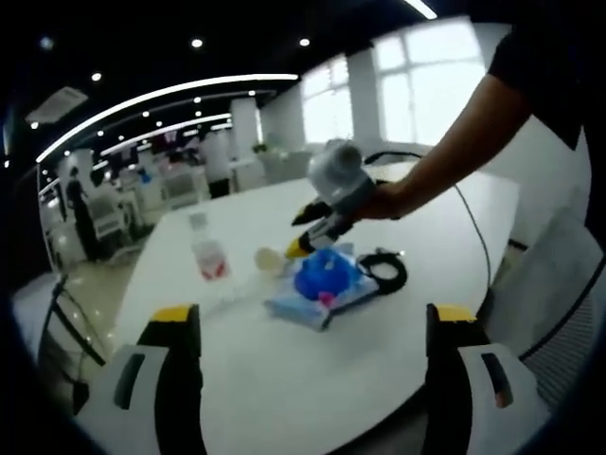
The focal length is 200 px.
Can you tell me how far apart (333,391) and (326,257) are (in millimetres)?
241

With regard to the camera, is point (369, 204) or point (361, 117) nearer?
point (369, 204)

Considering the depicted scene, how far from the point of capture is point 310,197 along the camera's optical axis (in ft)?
2.97

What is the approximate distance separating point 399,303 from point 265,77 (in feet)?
16.12

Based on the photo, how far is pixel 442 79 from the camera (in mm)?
1618

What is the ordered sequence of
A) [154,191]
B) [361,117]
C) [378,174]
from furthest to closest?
[154,191]
[361,117]
[378,174]

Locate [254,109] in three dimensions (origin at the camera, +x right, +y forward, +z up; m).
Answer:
(-1.718, 5.155, 3.361)

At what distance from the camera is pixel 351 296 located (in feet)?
0.98

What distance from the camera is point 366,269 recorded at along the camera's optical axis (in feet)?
1.22

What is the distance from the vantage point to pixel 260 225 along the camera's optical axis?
657 mm

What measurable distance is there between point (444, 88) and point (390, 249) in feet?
8.40

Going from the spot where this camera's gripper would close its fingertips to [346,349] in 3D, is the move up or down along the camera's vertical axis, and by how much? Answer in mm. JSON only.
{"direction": "down", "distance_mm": 122}

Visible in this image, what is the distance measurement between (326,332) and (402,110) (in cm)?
302.4

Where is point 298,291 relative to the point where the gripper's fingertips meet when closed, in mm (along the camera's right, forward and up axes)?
(-21, 218, -72)

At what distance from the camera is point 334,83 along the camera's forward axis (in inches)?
129.54

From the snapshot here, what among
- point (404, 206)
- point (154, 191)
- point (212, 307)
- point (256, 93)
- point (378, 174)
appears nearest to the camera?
point (404, 206)

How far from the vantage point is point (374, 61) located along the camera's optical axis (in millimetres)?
2336

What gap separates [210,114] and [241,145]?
5.841 feet

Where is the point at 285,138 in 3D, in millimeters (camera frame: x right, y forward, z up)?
(-761, 5432, 2407)

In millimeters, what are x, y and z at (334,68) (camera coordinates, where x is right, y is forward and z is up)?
(450, 3108, 3027)

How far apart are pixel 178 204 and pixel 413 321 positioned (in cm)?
265.7

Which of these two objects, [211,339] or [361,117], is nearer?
[211,339]

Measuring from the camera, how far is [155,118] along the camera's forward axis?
398.6 centimetres

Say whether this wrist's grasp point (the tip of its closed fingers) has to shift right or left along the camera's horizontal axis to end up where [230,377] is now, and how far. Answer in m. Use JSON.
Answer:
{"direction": "left", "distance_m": 0.105}

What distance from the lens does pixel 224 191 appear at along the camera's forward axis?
106.56 inches

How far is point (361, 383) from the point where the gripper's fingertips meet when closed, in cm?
16.6

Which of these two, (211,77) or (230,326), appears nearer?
(230,326)
